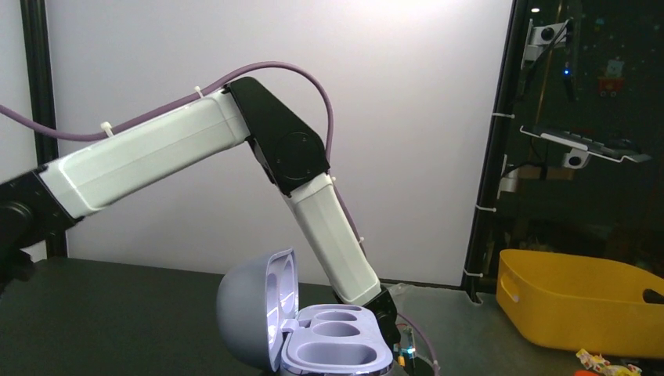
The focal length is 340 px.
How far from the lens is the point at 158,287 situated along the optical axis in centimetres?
71.0

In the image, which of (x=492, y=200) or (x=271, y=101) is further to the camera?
(x=492, y=200)

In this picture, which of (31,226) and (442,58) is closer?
(31,226)

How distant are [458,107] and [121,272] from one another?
2.701 feet

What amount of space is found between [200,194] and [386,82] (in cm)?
48.2

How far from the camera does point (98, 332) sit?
0.559 metres

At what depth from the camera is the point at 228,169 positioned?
76.5 cm

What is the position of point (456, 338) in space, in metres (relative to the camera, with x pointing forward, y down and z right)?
(0.623, 0.271, 0.224)

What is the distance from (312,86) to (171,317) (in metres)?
0.528

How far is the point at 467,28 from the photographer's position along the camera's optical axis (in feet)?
2.250

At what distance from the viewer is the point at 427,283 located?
0.811 meters

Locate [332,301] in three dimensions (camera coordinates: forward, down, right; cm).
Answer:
(71.2, 23.3, -0.5)

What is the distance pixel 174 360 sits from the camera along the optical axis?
0.512 m

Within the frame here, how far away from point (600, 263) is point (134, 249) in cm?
106.5

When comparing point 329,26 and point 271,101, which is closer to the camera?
point 271,101

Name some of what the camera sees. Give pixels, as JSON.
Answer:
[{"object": "charging case", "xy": [313, 337]}]

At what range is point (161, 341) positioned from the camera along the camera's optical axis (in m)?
0.550

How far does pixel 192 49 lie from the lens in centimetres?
71.8
